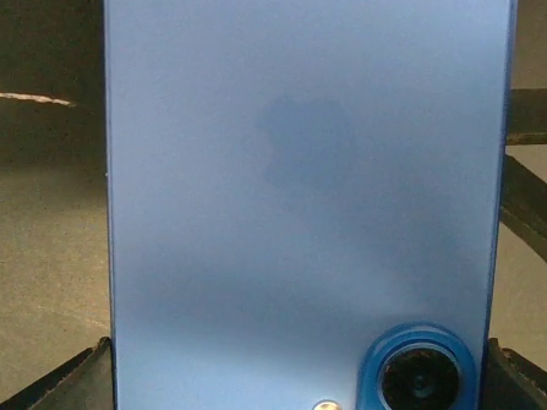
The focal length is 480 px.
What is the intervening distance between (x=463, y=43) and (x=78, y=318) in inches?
5.30

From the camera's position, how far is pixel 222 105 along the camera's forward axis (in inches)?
3.29

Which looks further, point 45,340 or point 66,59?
point 45,340

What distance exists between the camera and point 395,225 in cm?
8.5

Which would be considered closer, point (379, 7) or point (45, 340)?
point (379, 7)

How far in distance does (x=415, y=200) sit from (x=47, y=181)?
0.103m

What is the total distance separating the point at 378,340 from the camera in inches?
3.44

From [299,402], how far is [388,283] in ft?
0.092

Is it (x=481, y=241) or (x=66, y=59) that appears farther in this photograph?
(x=66, y=59)

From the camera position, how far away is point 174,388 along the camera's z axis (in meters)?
0.091

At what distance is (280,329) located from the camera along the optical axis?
8.8 centimetres

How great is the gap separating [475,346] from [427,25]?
0.192 feet

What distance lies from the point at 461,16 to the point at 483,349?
0.060 metres

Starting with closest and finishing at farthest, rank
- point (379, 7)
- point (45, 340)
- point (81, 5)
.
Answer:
point (379, 7) → point (81, 5) → point (45, 340)

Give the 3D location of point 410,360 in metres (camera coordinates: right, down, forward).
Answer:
(0.024, 0.027, 0.084)

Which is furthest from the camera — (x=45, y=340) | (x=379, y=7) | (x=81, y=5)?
(x=45, y=340)

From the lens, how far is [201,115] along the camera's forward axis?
0.084 meters

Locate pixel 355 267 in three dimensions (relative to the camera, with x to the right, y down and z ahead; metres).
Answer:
(0.015, 0.011, 0.086)

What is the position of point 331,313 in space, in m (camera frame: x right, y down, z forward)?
(0.011, 0.020, 0.087)

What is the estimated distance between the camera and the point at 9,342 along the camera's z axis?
0.485 ft

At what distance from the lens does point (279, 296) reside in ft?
0.287

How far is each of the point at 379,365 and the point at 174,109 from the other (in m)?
0.058

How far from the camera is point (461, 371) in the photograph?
0.259 ft
